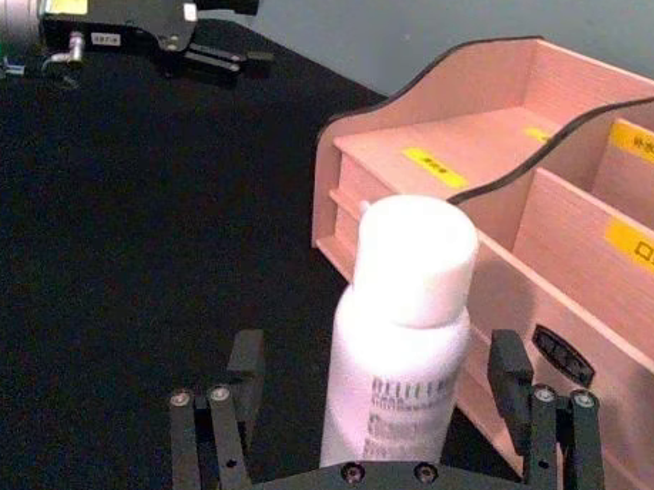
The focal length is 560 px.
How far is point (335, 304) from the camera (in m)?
0.34
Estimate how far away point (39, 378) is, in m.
0.28
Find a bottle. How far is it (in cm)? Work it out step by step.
Position in the image: (401, 326)
Edges: (333, 327), (468, 341)
Span in pixels = √((468 - 333)² + (341 - 327)²) = 136 px
Actual span ≈ 4.1 cm
Distance = focal length · actual span / span in pixels = 560 · 4.1 / 136 = 16.9 cm
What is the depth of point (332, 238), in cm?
38.9
